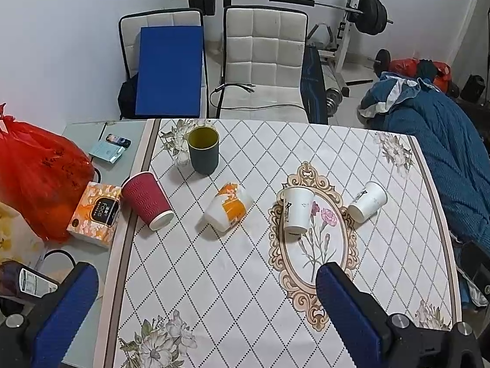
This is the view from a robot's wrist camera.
**In a camera frame with z pointing forward, is the z-offset from the bottle located at (x=13, y=280) to the orange-and-white cup located at (x=231, y=202) negative or positive?
A: positive
B: negative**
A

**In the camera's view, should the gripper head left or right to get from the white paper cup located at (x=374, y=195) to the bottle located at (x=13, y=280)?
A: right
B: left**
B

**For which would a laser rangefinder at the camera measure a shorter light flight time: the orange-and-white cup located at (x=231, y=202) or the bottle located at (x=13, y=280)?
A: the bottle
B: the orange-and-white cup**
A

**If the picture were mirrored horizontally, on which side of the bottle located at (x=13, y=280) would the white paper cup located at (x=374, y=195) show up, right or left?
A: right
B: left**
B

**If the photo were rotated 90 degrees clockwise, which would be further right: the bottle located at (x=13, y=280) or the white paper cup located at (x=374, y=195)?
A: the white paper cup
B: the bottle**
A

